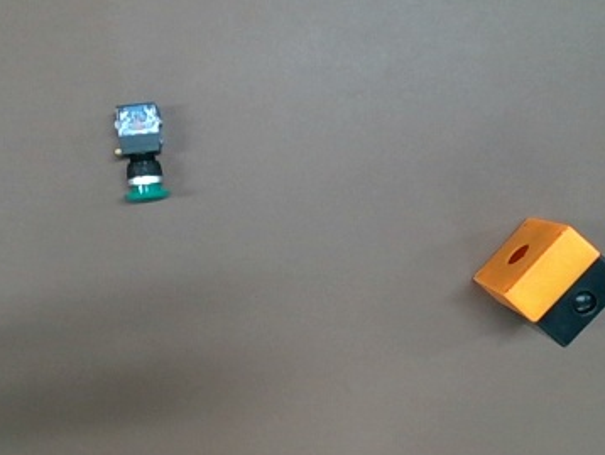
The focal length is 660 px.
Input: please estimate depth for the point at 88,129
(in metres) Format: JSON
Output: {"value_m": 0.549}
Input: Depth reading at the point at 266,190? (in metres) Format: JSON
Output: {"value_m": 0.567}
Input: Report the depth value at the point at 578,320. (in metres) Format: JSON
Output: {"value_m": 0.525}
